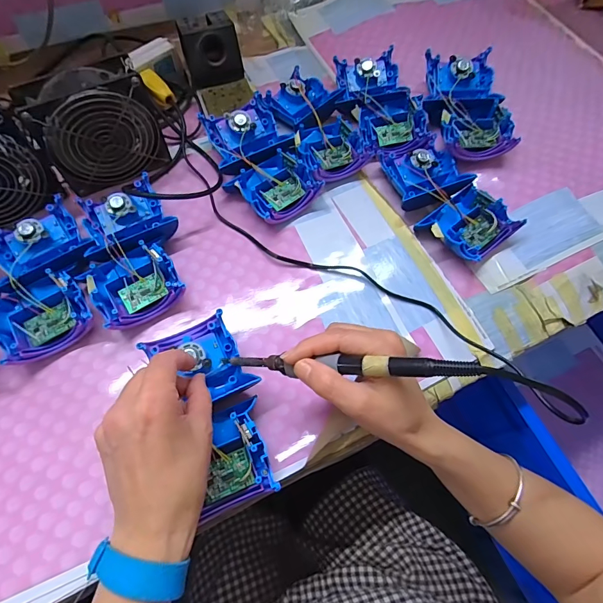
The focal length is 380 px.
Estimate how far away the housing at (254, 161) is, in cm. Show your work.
Endpoints: (228, 113), (294, 217)
Actual size ≈ 14.8 cm
Size in pixels = √((294 − 228)² + (217 − 113)²) = 123 px
Depth = focal length × actual size / size in pixels = 380 × 14.8 / 123 = 45.7 cm
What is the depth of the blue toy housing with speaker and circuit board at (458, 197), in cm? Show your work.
Endpoints: (383, 152), (492, 250)
Actual size ≈ 17.2 cm
Size in pixels = √((492 − 383)² + (250 − 152)²) = 147 px
Depth = focal length × actual size / size in pixels = 380 × 17.2 / 147 = 44.5 cm
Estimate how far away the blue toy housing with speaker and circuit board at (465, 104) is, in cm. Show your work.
Endpoints: (487, 48), (487, 159)
Actual size ≈ 14.1 cm
Size in pixels = 159 − 48 = 111 px
Depth = focal length × actual size / size in pixels = 380 × 14.1 / 111 = 48.3 cm
